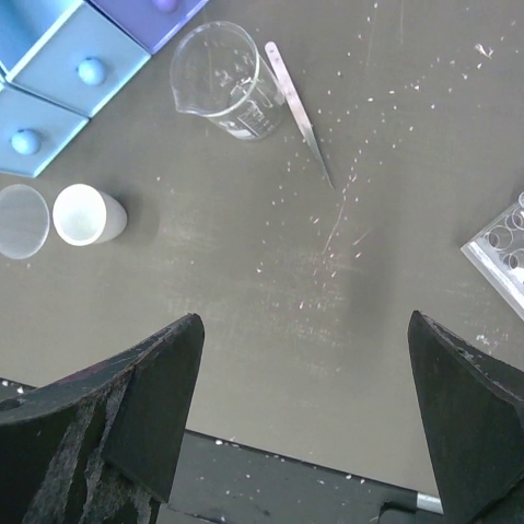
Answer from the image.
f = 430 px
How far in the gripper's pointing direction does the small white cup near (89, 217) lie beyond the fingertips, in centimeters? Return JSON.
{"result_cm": 15.1}
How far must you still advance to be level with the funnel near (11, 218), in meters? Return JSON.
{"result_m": 0.190}
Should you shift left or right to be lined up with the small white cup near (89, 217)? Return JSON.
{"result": "left"}
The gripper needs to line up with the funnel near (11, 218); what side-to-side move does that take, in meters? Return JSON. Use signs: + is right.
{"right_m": -0.262}
